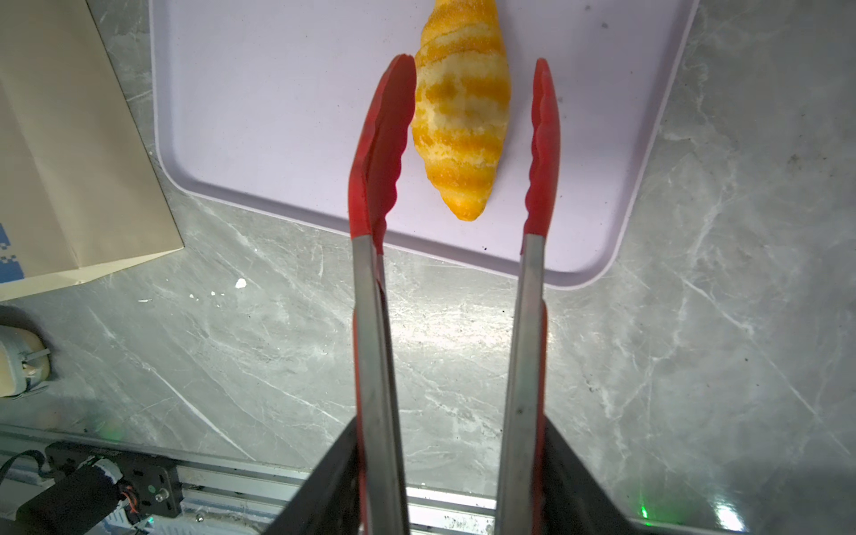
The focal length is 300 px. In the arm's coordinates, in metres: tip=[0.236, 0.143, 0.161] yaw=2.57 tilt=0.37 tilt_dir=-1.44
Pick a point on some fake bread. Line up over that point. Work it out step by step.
Fake bread: at (462, 116)
Where the gripper would land: (489, 289)
Error right in the image: about -0.014 m
Error up in the image: about 0.110 m
Image right, in the arm's axes = (cos(yaw), sin(yaw)) = (cos(2.57), sin(2.57)) = (-0.841, 0.541)
Image up, in the arm's axes = (-sin(yaw), cos(yaw)) = (-0.541, -0.841)
Move = error right * image right + error up * image up = -0.014 * (-0.841, 0.541) + 0.110 * (-0.541, -0.841) = (-0.048, -0.100) m
New position = tip + move = (0.236, 0.143) + (-0.048, -0.100) = (0.188, 0.043) m
Distance to move = sqrt((-0.048)^2 + (-0.100)^2) = 0.111 m
Lined up to begin with (within 0.02 m)? 0.111 >= 0.02, so no
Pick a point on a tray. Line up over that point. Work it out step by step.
Tray: at (277, 116)
Where the gripper would land: (489, 289)
Error right in the image: about -0.172 m
Error up in the image: about 0.127 m
Image right, in the arm's axes = (cos(yaw), sin(yaw)) = (cos(2.57), sin(2.57)) = (-0.841, 0.541)
Image up, in the arm's axes = (-sin(yaw), cos(yaw)) = (-0.541, -0.841)
Move = error right * image right + error up * image up = -0.172 * (-0.841, 0.541) + 0.127 * (-0.541, -0.841) = (0.076, -0.200) m
New position = tip + move = (0.236, 0.143) + (0.076, -0.200) = (0.312, -0.057) m
Distance to move = sqrt(0.076^2 + (-0.200)^2) = 0.214 m
Lined up to begin with (within 0.02 m)? 0.214 >= 0.02, so no
